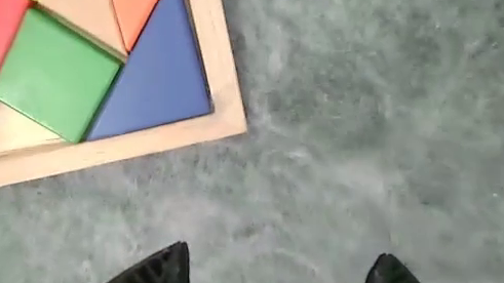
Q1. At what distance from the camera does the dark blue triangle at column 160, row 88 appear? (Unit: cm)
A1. 16.9 centimeters

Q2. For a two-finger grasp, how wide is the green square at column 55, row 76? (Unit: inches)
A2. 1.4 inches

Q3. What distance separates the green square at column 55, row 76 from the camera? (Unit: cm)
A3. 16.7 centimeters

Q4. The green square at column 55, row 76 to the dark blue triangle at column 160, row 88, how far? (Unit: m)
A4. 0.038 meters

